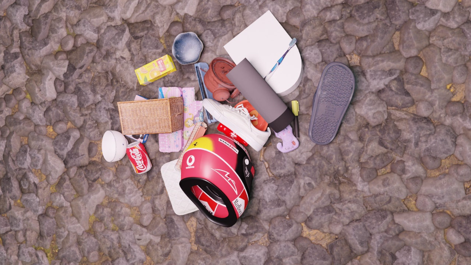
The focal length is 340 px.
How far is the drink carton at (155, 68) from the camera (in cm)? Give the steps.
Edges: (137, 78), (173, 61)
Physical span ≈ 14.0 cm
Span in the image = √((173 − 137)² + (78 − 61)²) = 40 px
Distance = focal length × physical span / span in the image = 340 × 14.0 / 40 = 119.0 cm
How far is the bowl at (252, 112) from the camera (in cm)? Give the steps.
Edges: (238, 102), (266, 130)
Physical span ≈ 13.4 cm
Span in the image = √((266 − 238)² + (130 − 102)²) = 40 px
Distance = focal length × physical span / span in the image = 340 × 13.4 / 40 = 113.9 cm
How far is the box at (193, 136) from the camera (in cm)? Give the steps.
Edges: (204, 122), (177, 170)
Physical span ≈ 18.7 cm
Span in the image = √((204 − 177)² + (170 − 122)²) = 55 px
Distance = focal length × physical span / span in the image = 340 × 18.7 / 55 = 115.6 cm
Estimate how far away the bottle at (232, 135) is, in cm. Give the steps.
Edges: (218, 125), (247, 145)
Physical span ≈ 12.2 cm
Span in the image = √((247 − 218)² + (145 − 125)²) = 35 px
Distance = focal length × physical span / span in the image = 340 × 12.2 / 35 = 118.5 cm
